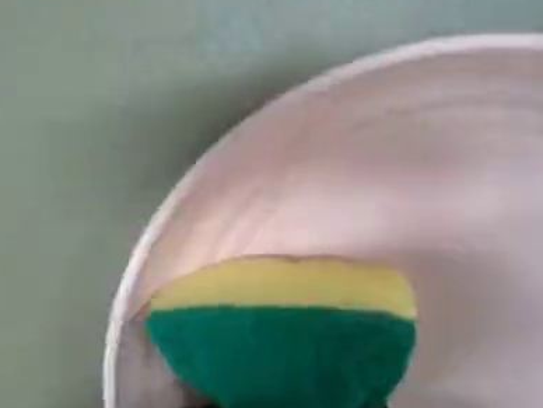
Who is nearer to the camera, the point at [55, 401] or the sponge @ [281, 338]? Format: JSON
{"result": "sponge @ [281, 338]"}
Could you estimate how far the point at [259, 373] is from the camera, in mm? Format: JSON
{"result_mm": 128}
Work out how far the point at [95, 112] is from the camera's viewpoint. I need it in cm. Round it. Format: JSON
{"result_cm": 16}
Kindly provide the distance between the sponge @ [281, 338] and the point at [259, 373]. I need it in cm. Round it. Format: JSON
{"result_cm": 1}
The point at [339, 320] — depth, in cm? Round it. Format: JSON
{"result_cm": 13}
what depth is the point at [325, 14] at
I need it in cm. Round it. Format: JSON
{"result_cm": 14}
